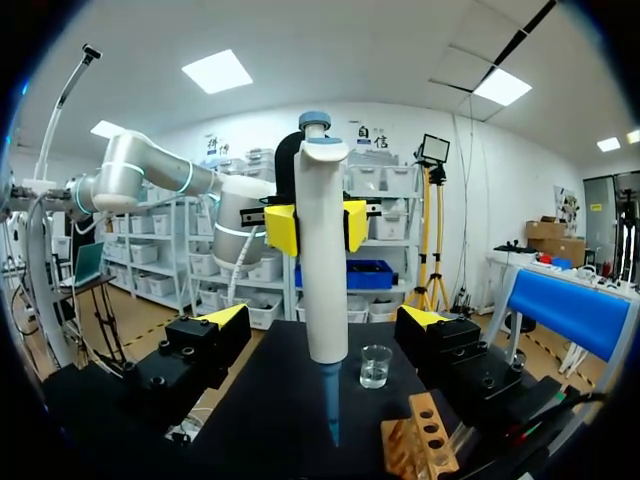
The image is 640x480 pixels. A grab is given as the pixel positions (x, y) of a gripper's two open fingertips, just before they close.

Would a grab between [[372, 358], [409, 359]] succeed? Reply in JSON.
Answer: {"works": false, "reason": "finger_hits_object"}

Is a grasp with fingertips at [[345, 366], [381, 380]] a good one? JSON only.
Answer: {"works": false, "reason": "slips"}

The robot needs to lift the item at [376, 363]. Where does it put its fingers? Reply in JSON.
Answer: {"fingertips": [[355, 361], [394, 364]]}

